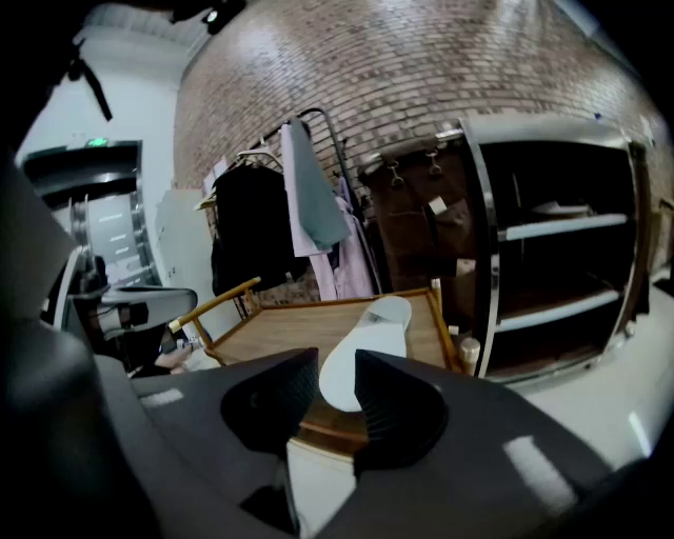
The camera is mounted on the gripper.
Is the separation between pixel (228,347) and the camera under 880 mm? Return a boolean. true
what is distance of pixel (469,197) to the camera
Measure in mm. Its depth is about 326 mm.
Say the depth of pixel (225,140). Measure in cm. Roughly 104.3 cm.
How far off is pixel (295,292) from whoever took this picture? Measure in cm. Its depth is about 123.5 cm.
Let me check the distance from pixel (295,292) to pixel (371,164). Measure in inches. approx 41.7 in
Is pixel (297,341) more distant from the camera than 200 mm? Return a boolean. true
